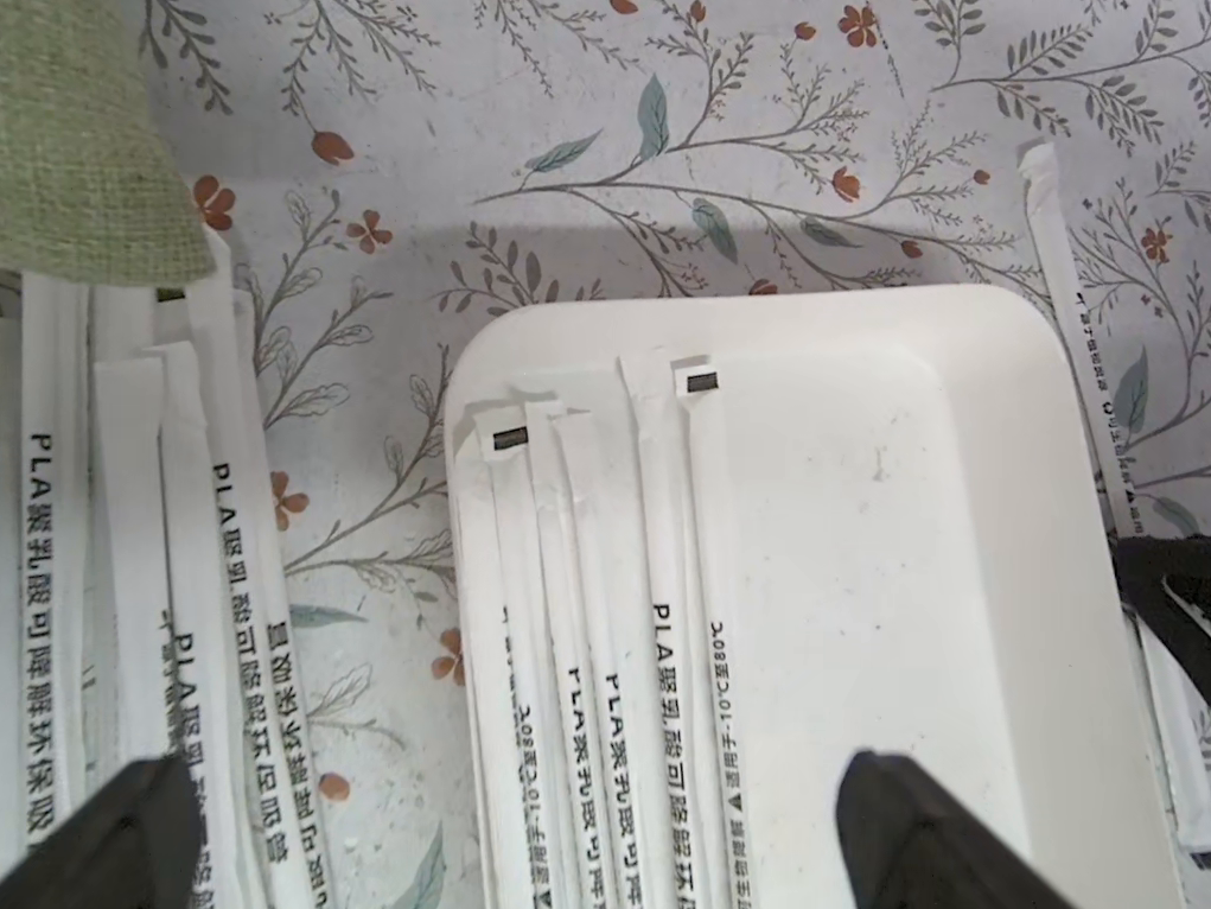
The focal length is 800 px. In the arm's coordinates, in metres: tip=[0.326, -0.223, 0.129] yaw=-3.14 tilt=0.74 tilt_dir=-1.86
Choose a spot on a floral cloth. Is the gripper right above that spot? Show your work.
Floral cloth: at (536, 56)
Where the gripper would land: (424, 661)
Error right in the image ~ 0.029 m
Error up in the image ~ 0.168 m
Image right, in the arm's axes = (cos(yaw), sin(yaw)) = (cos(-3.14), sin(-3.14)) = (-1.000, -0.002)
Image up, in the arm's axes = (-sin(yaw), cos(yaw)) = (0.002, -1.000)
Move = error right * image right + error up * image up = 0.029 * (-1.000, -0.002) + 0.168 * (0.002, -1.000) = (-0.029, -0.168) m
Goal = tip + move = (0.326, -0.223) + (-0.029, -0.168) = (0.297, -0.391) m
Length of the move = sqrt((-0.029)**2 + (-0.168)**2) = 0.170 m
Lined up (within 0.02 m)? 0.170 >= 0.02, so no
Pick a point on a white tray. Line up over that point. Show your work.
White tray: at (931, 625)
Where the gripper would land: (424, 661)
Error right in the image ~ 0.152 m
Error up in the image ~ 0.005 m
Image right, in the arm's axes = (cos(yaw), sin(yaw)) = (cos(-3.14), sin(-3.14)) = (-1.000, -0.002)
Image up, in the arm's axes = (-sin(yaw), cos(yaw)) = (0.002, -1.000)
Move = error right * image right + error up * image up = 0.152 * (-1.000, -0.002) + 0.005 * (0.002, -1.000) = (-0.152, -0.005) m
Goal = tip + move = (0.326, -0.223) + (-0.152, -0.005) = (0.174, -0.228) m
Length of the move = sqrt((-0.152)**2 + (-0.005)**2) = 0.152 m
Lined up before the move (within 0.02 m)? 0.152 >= 0.02, so no
